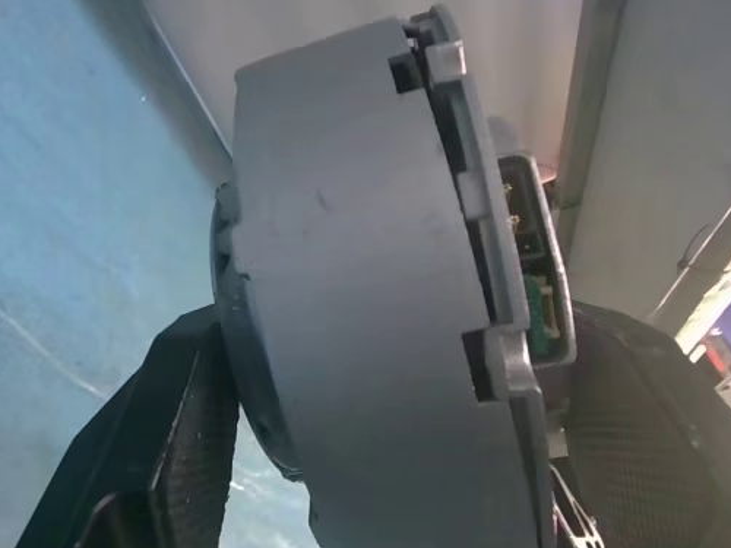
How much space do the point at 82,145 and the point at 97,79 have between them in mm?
70

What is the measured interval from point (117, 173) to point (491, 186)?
0.28m

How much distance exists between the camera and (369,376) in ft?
0.24

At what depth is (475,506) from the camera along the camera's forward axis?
0.08 metres

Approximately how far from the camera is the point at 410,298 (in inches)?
2.81

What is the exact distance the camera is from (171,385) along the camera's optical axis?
0.246 ft

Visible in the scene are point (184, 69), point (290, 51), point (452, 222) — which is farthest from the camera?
point (184, 69)

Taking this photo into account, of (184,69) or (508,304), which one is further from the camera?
(184,69)

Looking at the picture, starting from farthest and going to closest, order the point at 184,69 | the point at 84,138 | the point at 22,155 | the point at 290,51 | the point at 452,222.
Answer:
1. the point at 184,69
2. the point at 84,138
3. the point at 22,155
4. the point at 290,51
5. the point at 452,222

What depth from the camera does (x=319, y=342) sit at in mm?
72

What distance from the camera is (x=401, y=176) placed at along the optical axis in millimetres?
74

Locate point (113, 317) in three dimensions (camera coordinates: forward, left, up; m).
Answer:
(0.240, 0.108, -0.019)

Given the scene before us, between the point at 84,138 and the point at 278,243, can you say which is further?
the point at 84,138

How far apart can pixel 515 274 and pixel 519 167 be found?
0.02 meters

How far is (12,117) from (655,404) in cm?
23.6

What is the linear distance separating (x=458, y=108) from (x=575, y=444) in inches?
2.10

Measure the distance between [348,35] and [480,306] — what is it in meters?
0.05

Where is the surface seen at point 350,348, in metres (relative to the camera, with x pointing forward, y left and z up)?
(0.072, 0.002, -0.009)

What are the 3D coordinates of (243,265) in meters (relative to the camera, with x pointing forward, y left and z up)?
(0.074, 0.016, 0.001)

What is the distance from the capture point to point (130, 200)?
0.31 m

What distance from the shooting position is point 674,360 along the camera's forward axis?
0.08m

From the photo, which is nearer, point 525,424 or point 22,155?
point 525,424

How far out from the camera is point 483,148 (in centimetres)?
7.5
